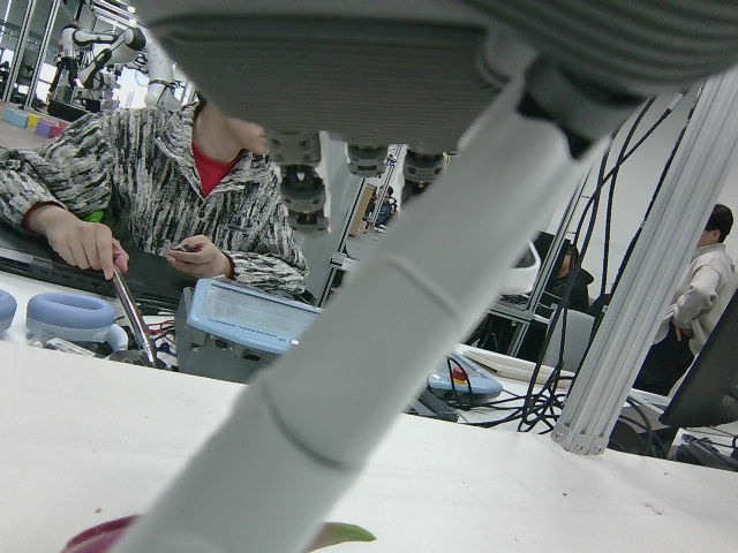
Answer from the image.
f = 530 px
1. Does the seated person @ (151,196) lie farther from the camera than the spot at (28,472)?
yes
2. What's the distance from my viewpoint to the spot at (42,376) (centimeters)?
39.6 centimeters
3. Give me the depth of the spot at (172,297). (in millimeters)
886 millimeters
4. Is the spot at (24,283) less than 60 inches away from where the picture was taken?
yes
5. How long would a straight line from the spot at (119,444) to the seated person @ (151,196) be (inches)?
33.1 inches
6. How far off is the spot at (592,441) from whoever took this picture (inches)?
25.9 inches
